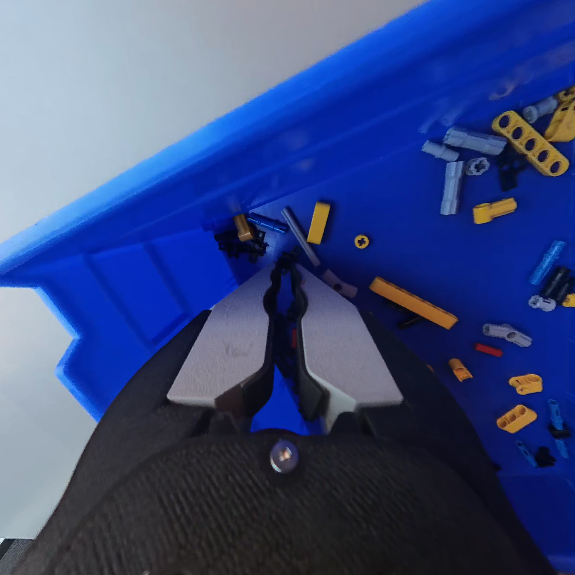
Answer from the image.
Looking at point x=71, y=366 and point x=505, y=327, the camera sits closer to point x=71, y=366.
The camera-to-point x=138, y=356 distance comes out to 3.8 inches.
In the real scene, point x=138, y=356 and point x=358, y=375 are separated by 3.3 inches, point to point.
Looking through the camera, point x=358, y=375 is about 2.8 inches away.
